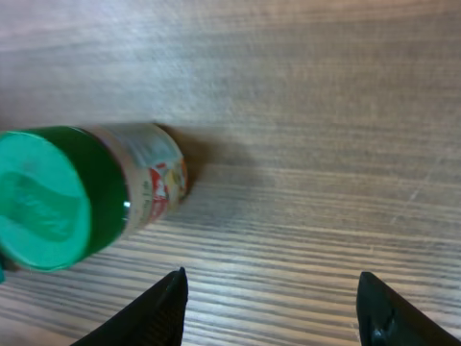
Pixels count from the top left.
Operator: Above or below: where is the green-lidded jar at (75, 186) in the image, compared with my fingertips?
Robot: above
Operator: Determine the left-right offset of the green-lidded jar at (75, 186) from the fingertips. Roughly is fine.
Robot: 8 centimeters left
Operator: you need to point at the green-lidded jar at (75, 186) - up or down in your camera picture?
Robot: up
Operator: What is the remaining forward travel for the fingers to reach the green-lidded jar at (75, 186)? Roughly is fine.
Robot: 4 centimeters
